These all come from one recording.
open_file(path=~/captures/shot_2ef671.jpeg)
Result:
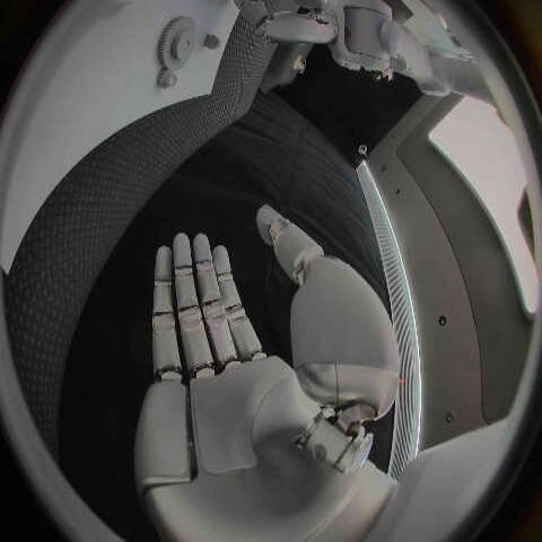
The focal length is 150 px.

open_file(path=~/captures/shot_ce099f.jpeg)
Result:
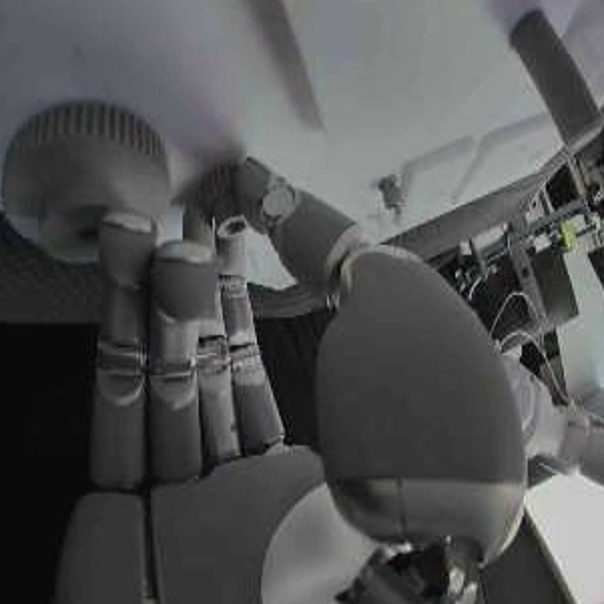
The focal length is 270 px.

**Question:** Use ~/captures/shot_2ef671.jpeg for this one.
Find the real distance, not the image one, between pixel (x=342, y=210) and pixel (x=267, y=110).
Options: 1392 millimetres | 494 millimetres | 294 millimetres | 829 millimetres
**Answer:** 1392 millimetres

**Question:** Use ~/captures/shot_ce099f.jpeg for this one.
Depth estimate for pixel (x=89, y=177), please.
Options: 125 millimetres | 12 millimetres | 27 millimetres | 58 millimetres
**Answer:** 58 millimetres

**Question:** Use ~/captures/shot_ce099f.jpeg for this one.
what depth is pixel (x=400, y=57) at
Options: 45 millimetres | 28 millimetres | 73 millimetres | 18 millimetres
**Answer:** 73 millimetres

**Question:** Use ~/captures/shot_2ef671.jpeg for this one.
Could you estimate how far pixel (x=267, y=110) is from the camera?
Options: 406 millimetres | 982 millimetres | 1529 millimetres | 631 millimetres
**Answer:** 1529 millimetres

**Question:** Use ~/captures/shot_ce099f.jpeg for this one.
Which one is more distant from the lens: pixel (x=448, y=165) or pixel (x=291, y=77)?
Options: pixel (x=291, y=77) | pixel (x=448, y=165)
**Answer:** pixel (x=448, y=165)

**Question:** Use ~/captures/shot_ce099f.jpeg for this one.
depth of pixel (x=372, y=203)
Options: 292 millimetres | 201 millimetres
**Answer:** 201 millimetres

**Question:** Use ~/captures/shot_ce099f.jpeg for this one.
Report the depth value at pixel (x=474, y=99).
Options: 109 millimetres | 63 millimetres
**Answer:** 109 millimetres

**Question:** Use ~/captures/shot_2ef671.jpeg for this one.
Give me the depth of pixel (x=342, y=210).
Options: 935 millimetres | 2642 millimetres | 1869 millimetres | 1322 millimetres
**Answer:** 1322 millimetres

